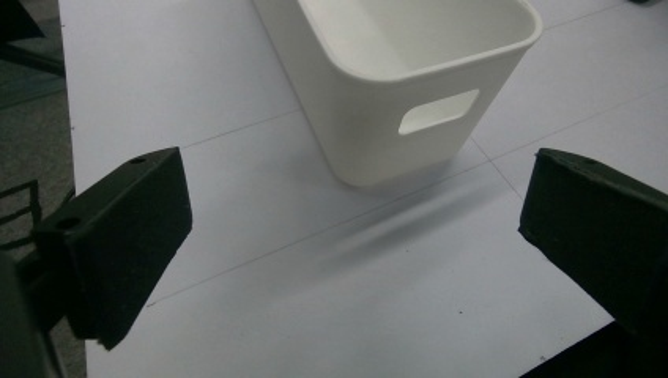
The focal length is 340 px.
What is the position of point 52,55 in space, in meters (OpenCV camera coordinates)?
(-0.993, -0.471, 1.197)

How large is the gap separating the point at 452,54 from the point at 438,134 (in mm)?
61

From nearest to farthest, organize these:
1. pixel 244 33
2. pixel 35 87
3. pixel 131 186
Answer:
pixel 131 186
pixel 244 33
pixel 35 87

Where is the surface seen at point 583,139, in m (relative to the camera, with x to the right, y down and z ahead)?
(0.173, -0.035, 0.236)

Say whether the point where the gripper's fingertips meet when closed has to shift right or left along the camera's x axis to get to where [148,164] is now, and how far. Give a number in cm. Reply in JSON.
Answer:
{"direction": "left", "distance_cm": 4.7}

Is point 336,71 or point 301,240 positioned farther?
point 301,240

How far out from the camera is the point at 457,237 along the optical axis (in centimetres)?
19.9

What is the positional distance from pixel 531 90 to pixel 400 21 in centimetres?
11.2

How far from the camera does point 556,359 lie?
0.167m

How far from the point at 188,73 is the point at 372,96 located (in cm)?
19.1

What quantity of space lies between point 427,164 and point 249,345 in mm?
143

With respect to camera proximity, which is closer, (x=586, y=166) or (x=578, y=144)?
(x=586, y=166)

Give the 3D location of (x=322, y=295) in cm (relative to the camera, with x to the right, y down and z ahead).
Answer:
(-0.6, 5.6, 18.2)

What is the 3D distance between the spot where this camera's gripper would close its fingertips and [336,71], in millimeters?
48

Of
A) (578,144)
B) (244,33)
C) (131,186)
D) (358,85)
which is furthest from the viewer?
(244,33)

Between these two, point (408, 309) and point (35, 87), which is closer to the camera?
point (408, 309)

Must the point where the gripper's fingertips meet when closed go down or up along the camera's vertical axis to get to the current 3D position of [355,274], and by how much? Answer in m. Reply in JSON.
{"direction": "down", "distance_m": 0.051}

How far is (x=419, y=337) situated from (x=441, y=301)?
2.2 cm

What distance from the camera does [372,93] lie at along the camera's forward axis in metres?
0.133

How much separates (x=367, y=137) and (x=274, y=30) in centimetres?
14.0

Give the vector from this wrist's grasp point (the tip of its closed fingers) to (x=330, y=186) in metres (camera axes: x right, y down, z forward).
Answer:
(-0.007, 0.003, 0.107)

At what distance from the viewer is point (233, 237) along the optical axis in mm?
198

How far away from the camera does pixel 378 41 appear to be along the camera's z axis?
27.7 cm

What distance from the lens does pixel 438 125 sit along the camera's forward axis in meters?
0.173

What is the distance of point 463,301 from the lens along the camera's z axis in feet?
0.591

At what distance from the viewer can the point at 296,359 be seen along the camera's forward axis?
16.6 centimetres

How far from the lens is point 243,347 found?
0.554 feet
